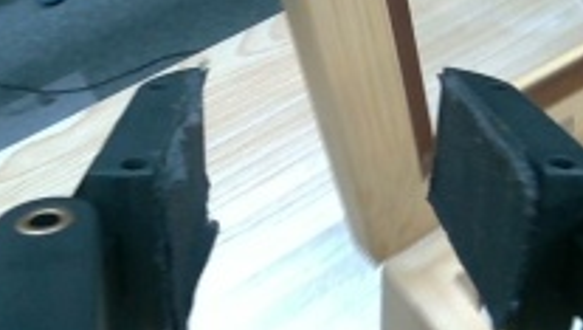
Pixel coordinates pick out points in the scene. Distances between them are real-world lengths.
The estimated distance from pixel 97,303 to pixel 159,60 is 1293 millimetres.
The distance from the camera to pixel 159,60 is 1304 millimetres.
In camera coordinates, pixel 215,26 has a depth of 1351 millimetres.
